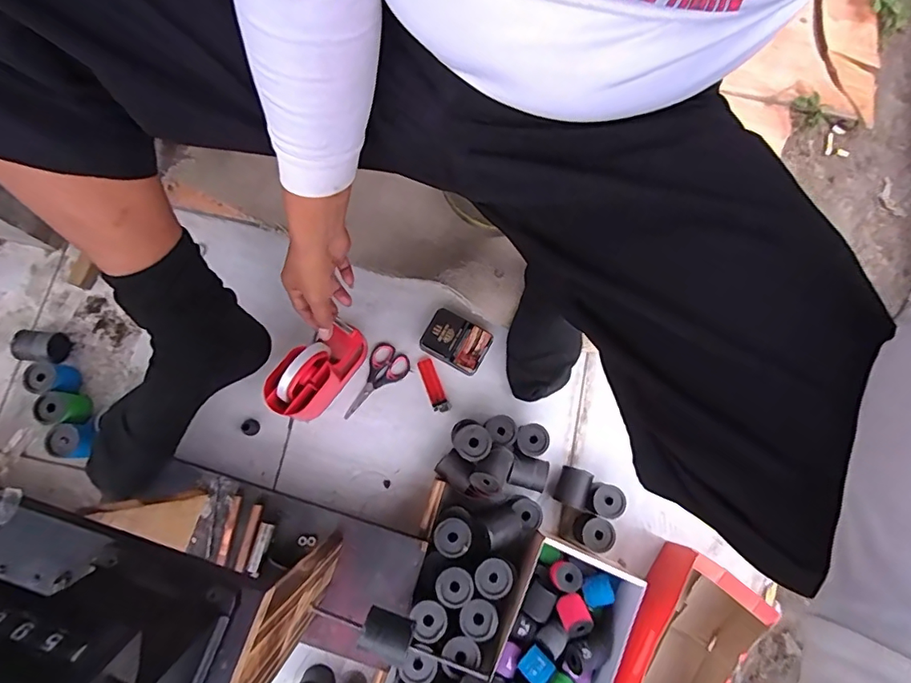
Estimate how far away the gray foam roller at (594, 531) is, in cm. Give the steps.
Edge pixels: (572, 533), (616, 533)
Actual size ≈ 5.9 cm
Size in pixels = 616 − 572 = 44 px
Focal length ≈ 500 px
Depth = focal length × actual size / size in pixels = 500 × 5.9 / 44 = 67.0 cm
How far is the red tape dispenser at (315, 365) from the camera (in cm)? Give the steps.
Edge pixels: (353, 326), (276, 413)
Actual size ≈ 15.6 cm
Size in pixels = √((353 − 276)² + (413 − 326)²) = 116 px
Depth = focal length × actual size / size in pixels = 500 × 15.6 / 116 = 67.2 cm
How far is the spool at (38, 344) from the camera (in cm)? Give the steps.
Edge pixels: (10, 344), (72, 349)
Actual size ≈ 8.7 cm
Size in pixels = √((72 − 10)² + (349 − 344)²) = 62 px
Depth = focal length × actual size / size in pixels = 500 × 8.7 / 62 = 70.2 cm
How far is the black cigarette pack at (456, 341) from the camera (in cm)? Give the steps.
Edge pixels: (427, 326), (484, 357)
Actual size ≈ 9.5 cm
Size in pixels = √((484 − 427)² + (357 − 326)²) = 65 px
Depth = focal length × actual size / size in pixels = 500 × 9.5 / 65 = 73.1 cm
